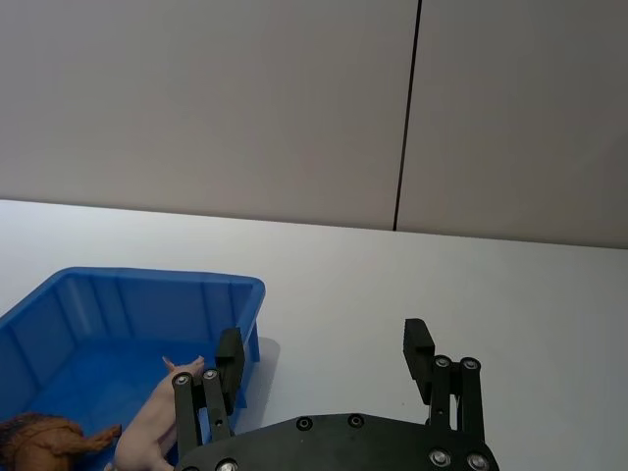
From where the picture was taken, the spot at pixel (x=105, y=148) is about 56.5cm away.
Of the spot at pixel (x=540, y=358) and the spot at pixel (x=145, y=261), the one sitting further away is the spot at pixel (x=145, y=261).
The extra depth of the spot at pixel (x=73, y=363) over the spot at pixel (x=18, y=401) is 4.6cm.
As the crow flies, the spot at pixel (x=18, y=401) to the spot at pixel (x=145, y=261) is 21.5cm.
Relative to the camera, the spot at pixel (x=279, y=283) sits at a depth of 43.3cm.
The camera sees the spot at pixel (x=574, y=198) at a depth of 47.4cm.
The straight-line distance between the spot at pixel (x=540, y=358) and the spot at pixel (x=105, y=148) is 60.2cm.
